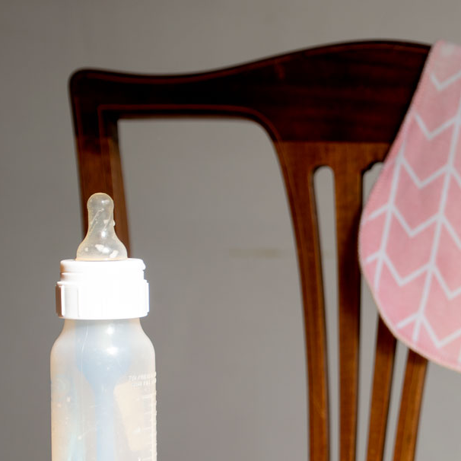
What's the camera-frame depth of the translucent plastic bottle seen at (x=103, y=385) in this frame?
I'd estimate 0.629 m.
